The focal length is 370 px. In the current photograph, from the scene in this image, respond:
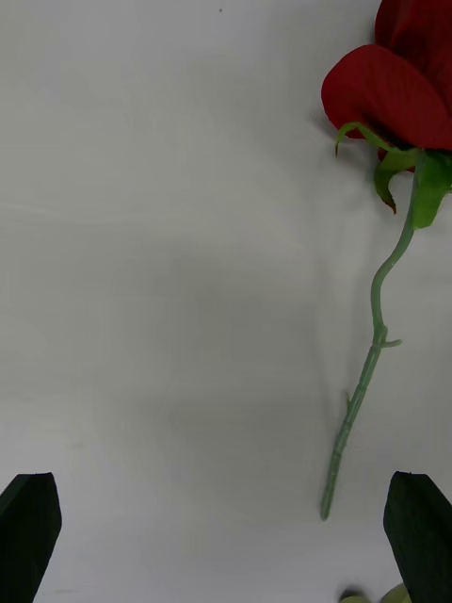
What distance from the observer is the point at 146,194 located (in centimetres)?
16.8

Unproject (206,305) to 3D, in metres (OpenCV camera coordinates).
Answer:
(-0.009, 0.002, 0.194)

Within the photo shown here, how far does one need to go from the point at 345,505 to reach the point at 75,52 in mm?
318

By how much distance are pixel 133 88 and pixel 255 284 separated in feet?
0.343

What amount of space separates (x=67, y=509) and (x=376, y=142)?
271mm

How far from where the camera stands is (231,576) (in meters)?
0.287

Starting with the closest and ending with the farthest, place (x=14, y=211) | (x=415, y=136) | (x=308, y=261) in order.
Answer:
1. (x=415, y=136)
2. (x=14, y=211)
3. (x=308, y=261)

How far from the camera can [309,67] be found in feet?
0.514

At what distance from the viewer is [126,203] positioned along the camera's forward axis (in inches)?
6.64

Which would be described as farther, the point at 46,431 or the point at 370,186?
the point at 46,431

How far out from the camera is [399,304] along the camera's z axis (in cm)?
21.0

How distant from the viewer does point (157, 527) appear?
0.254m

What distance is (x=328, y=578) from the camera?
30.7 centimetres

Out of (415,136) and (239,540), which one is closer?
(415,136)

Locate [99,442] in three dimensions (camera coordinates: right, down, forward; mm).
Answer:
(-74, 84, 219)

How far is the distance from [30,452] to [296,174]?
0.703 ft

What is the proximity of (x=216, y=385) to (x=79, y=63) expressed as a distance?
0.168m

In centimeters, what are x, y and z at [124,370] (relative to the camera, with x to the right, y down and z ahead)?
(-5.4, 3.8, 20.3)

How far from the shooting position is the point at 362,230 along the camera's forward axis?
189 millimetres

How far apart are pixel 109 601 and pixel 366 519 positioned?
0.207 meters

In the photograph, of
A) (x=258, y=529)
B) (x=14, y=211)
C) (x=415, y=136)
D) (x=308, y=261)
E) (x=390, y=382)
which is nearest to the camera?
(x=415, y=136)

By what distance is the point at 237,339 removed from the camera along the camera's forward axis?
0.671 ft

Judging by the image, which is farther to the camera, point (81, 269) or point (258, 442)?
point (258, 442)
